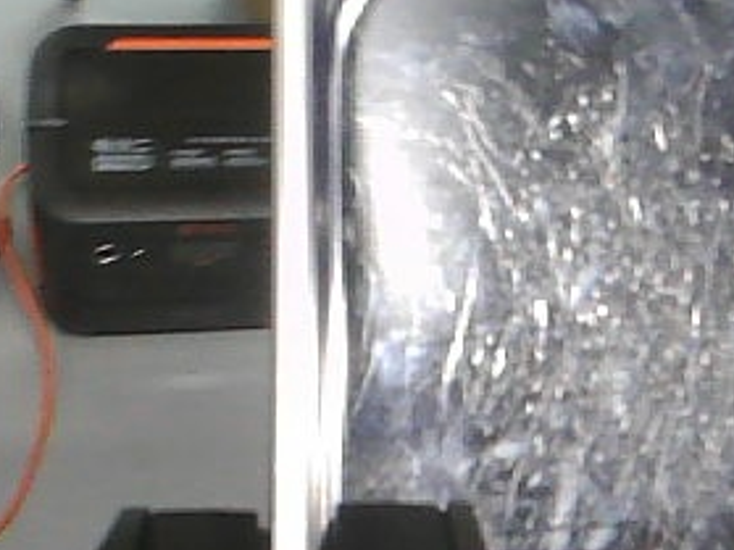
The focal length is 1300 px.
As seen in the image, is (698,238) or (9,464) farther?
(9,464)

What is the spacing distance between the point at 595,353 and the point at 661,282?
1.3 centimetres

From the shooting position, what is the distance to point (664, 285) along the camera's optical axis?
0.574 ft

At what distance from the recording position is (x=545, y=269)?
172 millimetres

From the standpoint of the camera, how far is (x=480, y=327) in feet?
0.558

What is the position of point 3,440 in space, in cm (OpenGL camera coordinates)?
(-34.5, -15.8, -122.6)

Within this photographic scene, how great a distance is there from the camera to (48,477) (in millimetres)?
1250

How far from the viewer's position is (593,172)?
0.175 m

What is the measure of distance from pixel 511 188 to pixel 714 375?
0.036m

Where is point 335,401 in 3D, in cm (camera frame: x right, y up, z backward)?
(-0.4, -1.7, -17.5)

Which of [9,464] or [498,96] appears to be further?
[9,464]

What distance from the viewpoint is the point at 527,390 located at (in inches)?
6.65

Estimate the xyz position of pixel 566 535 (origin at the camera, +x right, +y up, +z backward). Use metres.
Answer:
(0.025, -0.033, -0.168)

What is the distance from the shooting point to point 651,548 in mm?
170

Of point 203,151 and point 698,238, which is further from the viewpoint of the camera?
point 203,151

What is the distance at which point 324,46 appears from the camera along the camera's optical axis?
0.607ft

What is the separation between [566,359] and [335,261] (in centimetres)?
3.3

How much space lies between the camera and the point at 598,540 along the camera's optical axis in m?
0.169
